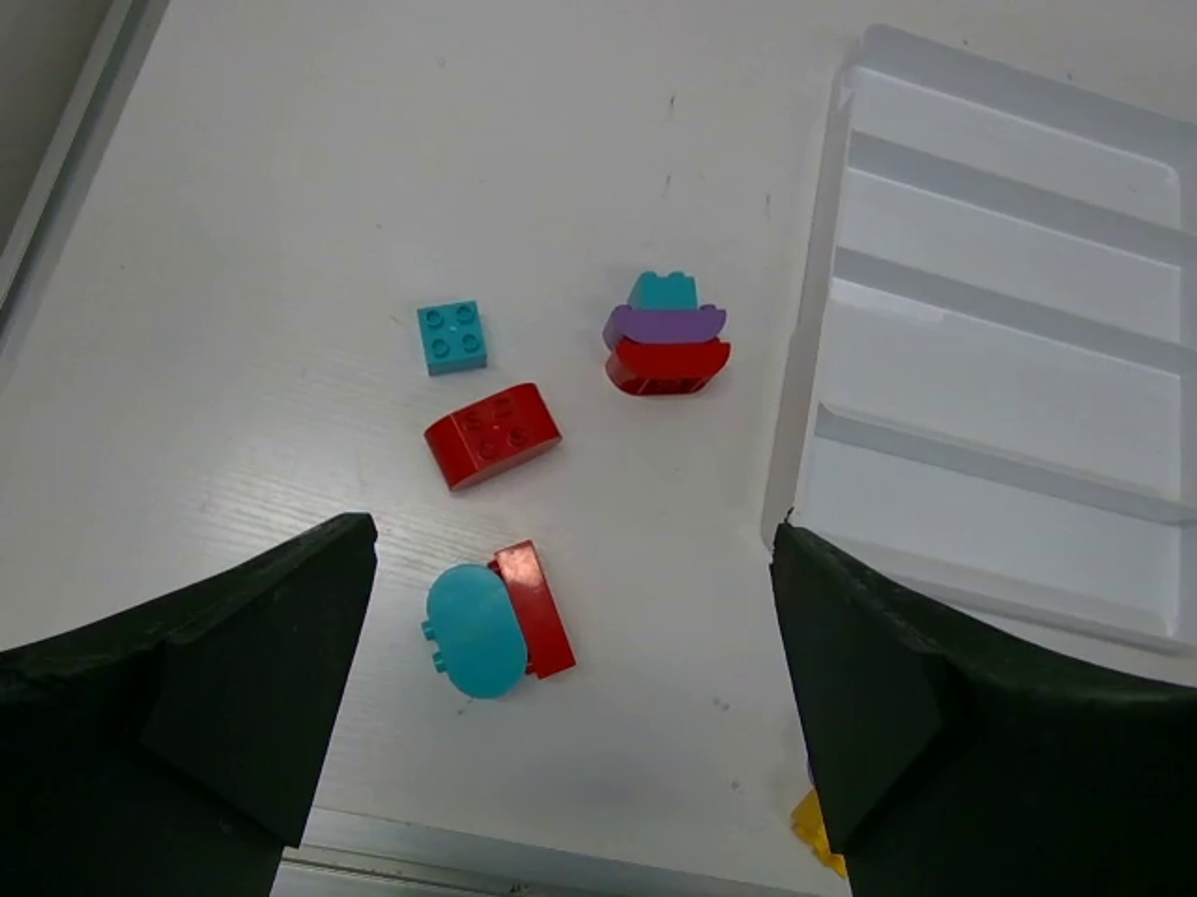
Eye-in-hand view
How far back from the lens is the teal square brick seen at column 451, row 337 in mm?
381mm

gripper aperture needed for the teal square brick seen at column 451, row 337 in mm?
31mm

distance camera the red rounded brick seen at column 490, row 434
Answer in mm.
355mm

